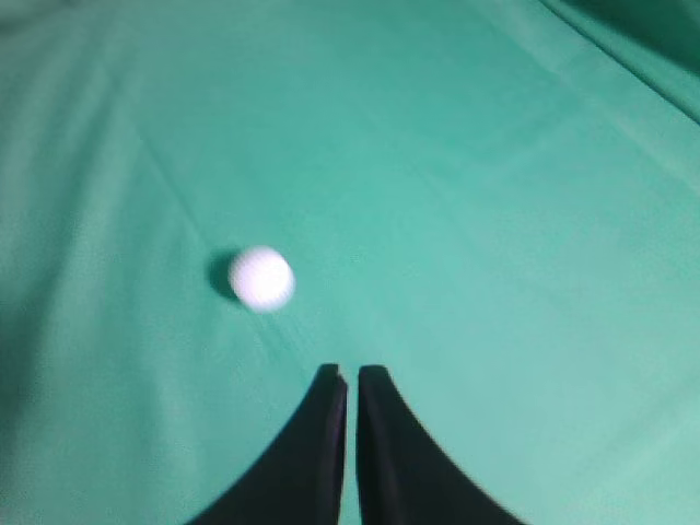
The spot at (46,502) sits 0.334 m from the camera.
The spot at (430,382) sits 0.354 m from the camera.
The spot at (302,162) sits 0.439 m from the camera.
The spot at (241,97) sits 0.478 m from the camera.
The spot at (678,240) sits 0.387 m from the camera.
The spot at (217,147) sits 0.454 m from the camera.
The distance from the camera to the spot at (308,463) is 0.077 m.
The segment joining the spot at (302,162) and the spot at (678,240) has a length of 0.286 m.
